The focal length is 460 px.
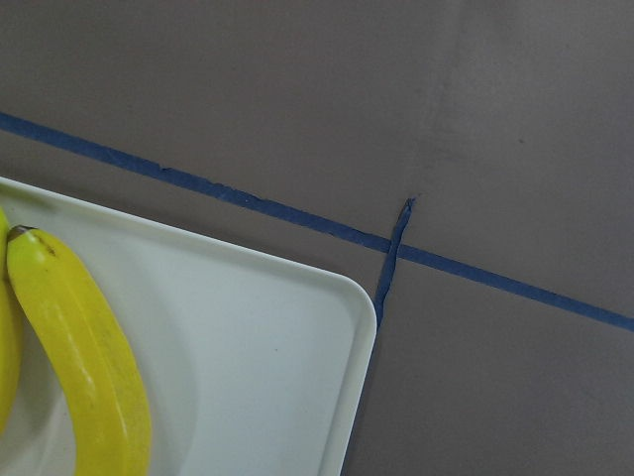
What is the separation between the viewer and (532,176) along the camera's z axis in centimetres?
35.9

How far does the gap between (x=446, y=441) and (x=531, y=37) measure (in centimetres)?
31.8

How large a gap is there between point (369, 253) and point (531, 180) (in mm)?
145

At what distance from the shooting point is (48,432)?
0.275 m

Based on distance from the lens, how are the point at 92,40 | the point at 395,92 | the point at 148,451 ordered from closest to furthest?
the point at 148,451 < the point at 92,40 < the point at 395,92

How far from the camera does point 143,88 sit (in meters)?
0.295

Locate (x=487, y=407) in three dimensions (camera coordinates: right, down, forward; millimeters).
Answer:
(126, 123, 341)

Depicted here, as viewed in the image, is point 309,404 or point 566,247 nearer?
point 309,404

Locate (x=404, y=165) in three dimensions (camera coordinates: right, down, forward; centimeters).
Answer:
(6.3, -5.5, 33.4)

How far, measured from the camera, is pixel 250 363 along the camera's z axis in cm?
30.0

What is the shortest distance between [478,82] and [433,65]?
3.9 centimetres

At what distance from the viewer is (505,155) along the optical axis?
13.94 inches

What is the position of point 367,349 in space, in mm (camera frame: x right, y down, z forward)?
(33, 74, 312)

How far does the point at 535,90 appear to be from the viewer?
1.192ft

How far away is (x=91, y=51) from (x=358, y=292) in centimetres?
23.0

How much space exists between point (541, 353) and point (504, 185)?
0.432 feet

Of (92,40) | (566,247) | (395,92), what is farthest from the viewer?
(566,247)

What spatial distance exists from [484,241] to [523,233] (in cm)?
3.4

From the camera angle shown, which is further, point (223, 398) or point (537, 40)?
point (537, 40)

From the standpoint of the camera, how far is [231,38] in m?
0.309

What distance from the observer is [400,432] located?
0.324 metres

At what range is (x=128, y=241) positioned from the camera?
0.942 ft

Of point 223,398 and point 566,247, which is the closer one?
point 223,398
